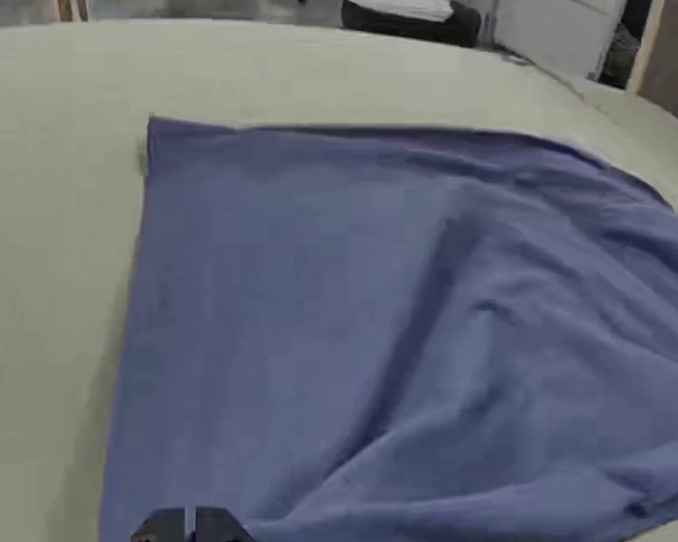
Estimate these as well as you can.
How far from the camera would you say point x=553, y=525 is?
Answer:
19.6 cm
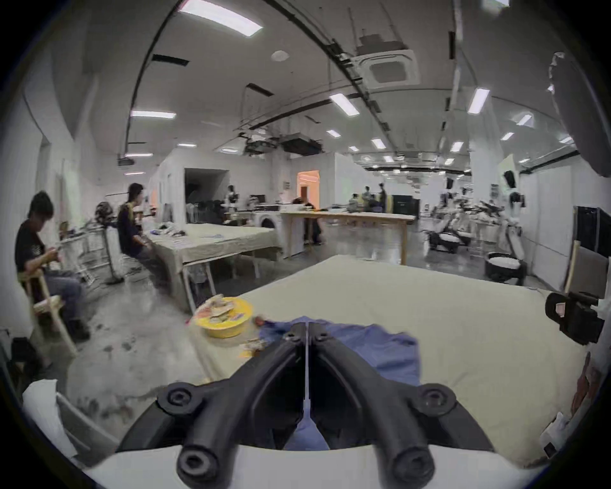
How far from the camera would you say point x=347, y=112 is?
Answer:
395.0 cm
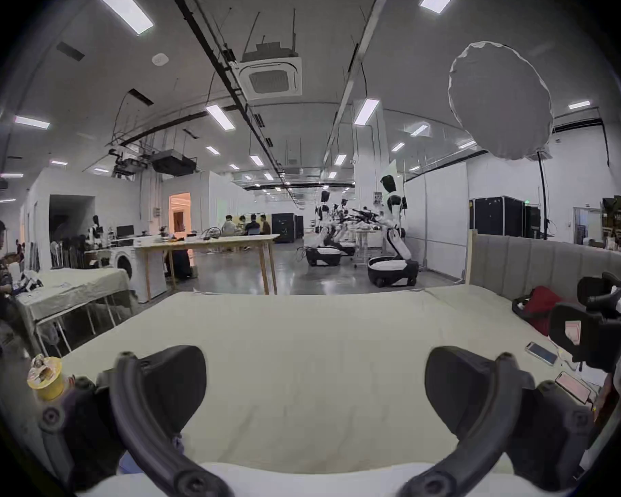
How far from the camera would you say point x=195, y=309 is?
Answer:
86.4 cm
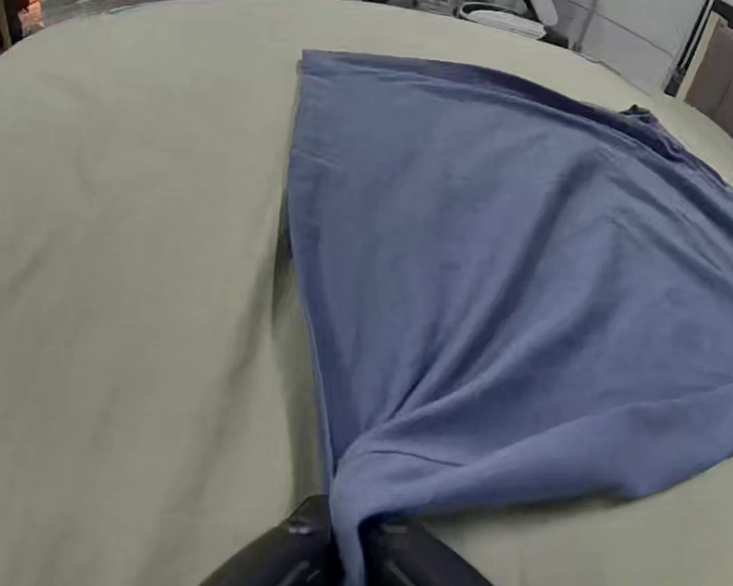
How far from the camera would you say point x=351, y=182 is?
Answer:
23.3 cm
